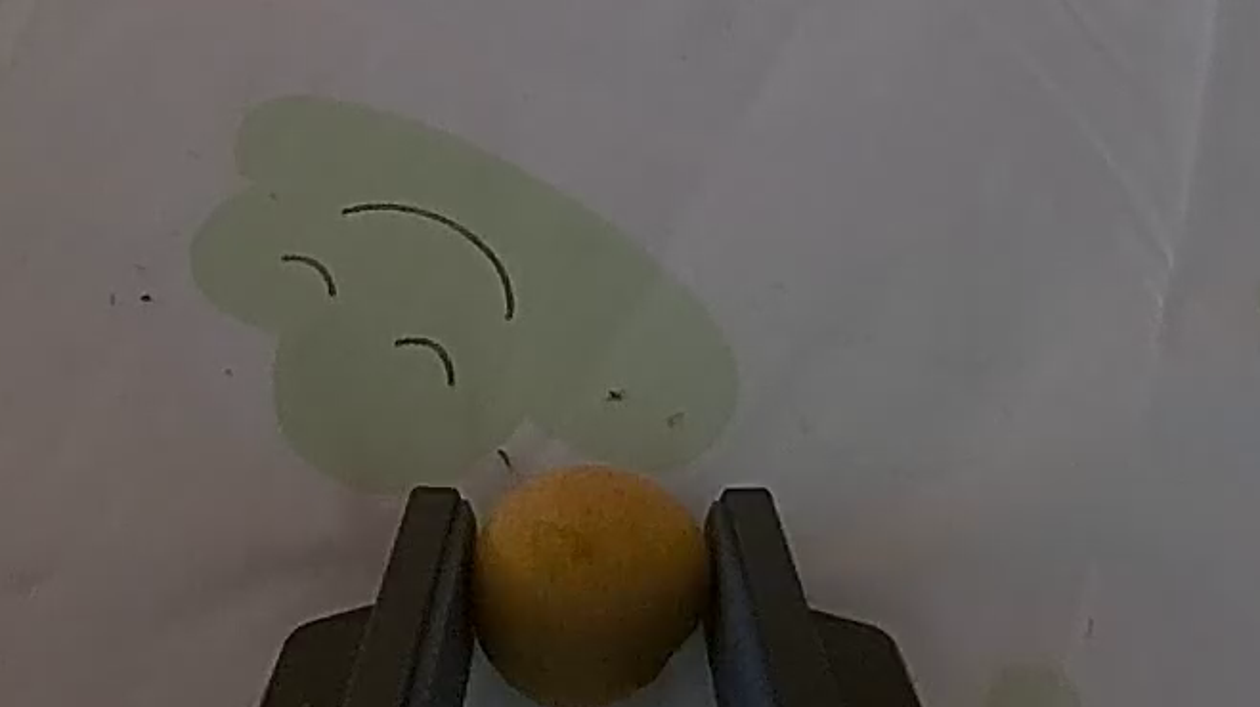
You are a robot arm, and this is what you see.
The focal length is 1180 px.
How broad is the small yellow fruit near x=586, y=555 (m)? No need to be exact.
0.02
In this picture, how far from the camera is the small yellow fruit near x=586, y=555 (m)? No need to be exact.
0.11
